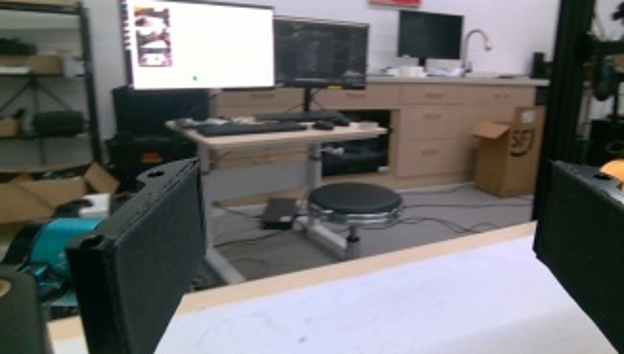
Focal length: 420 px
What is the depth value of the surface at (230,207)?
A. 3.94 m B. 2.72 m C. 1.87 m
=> B. 2.72 m
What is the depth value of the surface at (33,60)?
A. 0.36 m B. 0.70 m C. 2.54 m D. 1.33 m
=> C. 2.54 m
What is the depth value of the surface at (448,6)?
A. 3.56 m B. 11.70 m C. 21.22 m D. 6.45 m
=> A. 3.56 m
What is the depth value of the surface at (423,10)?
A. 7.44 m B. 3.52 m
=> B. 3.52 m
